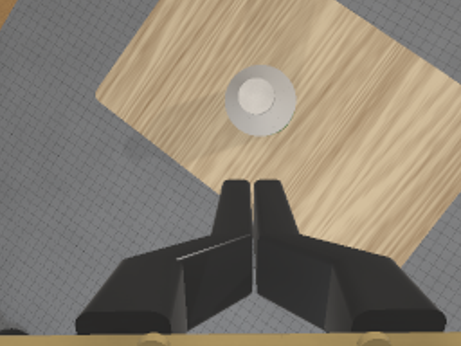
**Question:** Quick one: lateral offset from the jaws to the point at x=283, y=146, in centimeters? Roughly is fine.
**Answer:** 5 centimeters to the right

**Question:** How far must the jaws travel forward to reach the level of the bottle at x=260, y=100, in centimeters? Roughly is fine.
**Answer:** 19 centimeters

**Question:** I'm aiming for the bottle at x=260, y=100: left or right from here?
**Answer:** right

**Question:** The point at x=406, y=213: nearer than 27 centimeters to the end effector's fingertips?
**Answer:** no

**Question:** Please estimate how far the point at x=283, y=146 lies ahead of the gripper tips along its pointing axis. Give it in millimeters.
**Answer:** 299 millimeters

